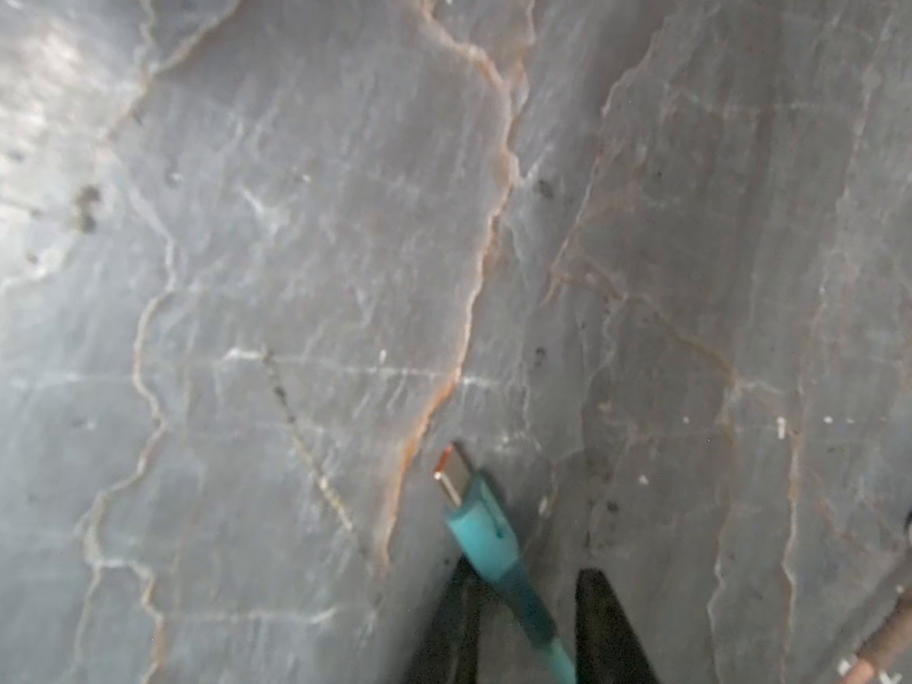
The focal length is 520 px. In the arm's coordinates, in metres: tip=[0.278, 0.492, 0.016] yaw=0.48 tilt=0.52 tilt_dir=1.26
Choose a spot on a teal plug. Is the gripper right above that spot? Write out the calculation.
Teal plug: pixel (476, 518)
Going straight down, the gripper lands at: (534, 586)
Gap right in the picture ≈ -0.013 m
Gap up in the picture ≈ 0.017 m
Picture right, in the arm's axes = (cos(yaw), sin(yaw)) = (cos(0.48), sin(0.48)) = (0.887, 0.462)
Picture up, in the arm's axes = (-sin(yaw), cos(yaw)) = (-0.462, 0.887)
Move = gap right * picture right + gap up * picture up = -0.013 * (0.887, 0.462) + 0.017 * (-0.462, 0.887) = (-0.019, 0.009) m
Target = tip + move = (0.278, 0.492) + (-0.019, 0.009) = (0.259, 0.501) m
Length of the move = sqrt((-0.019)^2 + 0.009^2) = 0.021 m
Lined up (within 0.02 m)? 0.021 >= 0.02, so no
